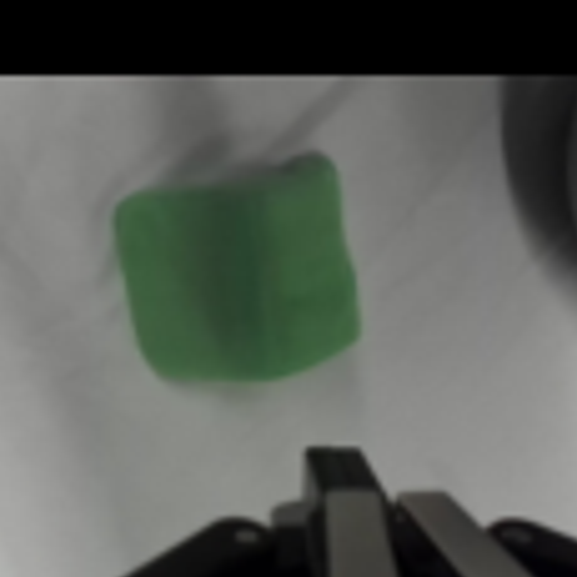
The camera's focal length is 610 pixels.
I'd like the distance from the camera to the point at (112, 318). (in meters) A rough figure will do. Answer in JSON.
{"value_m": 0.27}
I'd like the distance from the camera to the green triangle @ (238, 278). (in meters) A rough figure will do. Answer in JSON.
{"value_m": 0.24}
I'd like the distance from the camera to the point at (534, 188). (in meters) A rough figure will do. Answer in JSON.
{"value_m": 0.30}
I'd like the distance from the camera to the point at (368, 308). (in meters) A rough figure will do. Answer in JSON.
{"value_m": 0.29}
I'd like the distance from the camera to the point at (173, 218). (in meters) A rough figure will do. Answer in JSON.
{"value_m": 0.24}
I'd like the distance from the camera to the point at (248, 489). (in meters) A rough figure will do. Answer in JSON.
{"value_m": 0.29}
